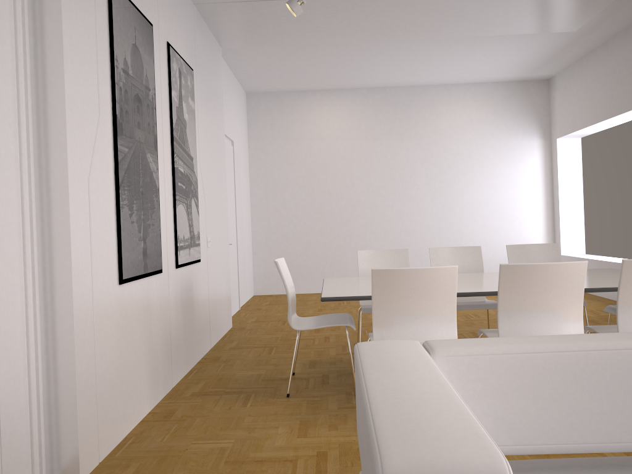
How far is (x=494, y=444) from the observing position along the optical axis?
805 mm

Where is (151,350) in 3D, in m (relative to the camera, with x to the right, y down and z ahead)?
(-1.10, 0.84, 3.65)

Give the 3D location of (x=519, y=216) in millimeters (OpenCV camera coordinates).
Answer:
(3472, -157, 9343)

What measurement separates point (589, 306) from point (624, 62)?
3135 mm

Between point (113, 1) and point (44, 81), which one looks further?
point (113, 1)

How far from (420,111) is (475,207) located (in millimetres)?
1898

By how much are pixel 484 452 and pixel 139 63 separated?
344 centimetres

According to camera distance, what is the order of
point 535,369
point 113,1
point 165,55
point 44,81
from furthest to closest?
point 165,55
point 113,1
point 44,81
point 535,369

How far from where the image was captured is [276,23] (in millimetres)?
5795

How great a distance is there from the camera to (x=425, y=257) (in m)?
9.39

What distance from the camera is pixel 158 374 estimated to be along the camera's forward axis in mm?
3773

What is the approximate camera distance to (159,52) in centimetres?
409

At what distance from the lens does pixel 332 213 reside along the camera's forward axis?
943 centimetres

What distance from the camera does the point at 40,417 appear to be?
250 cm

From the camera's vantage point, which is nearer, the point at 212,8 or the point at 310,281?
the point at 212,8

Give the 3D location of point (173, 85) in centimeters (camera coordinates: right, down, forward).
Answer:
(-113, -111, 434)

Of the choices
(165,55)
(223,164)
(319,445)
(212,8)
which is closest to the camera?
(319,445)

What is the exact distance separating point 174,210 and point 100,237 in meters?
1.40

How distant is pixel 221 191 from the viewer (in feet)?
20.4

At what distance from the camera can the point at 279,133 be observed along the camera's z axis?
945 cm

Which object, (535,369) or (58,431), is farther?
(58,431)

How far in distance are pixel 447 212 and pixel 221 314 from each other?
16.1 ft

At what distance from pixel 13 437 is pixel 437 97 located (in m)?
8.39
